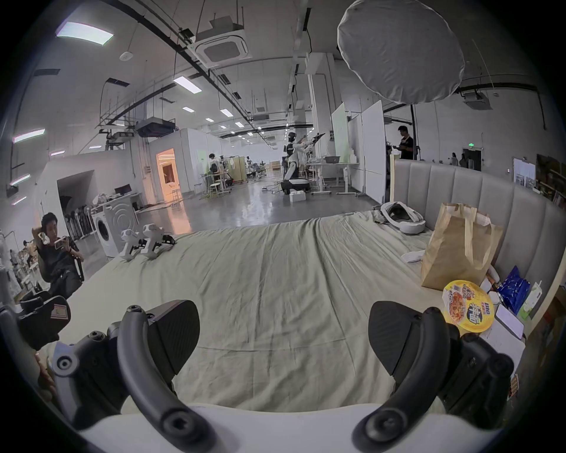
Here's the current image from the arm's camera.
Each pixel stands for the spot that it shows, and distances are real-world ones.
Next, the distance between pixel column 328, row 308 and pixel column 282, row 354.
17.1 centimeters.
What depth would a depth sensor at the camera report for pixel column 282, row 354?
28.9 centimeters.
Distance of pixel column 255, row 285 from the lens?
51.4 centimeters.
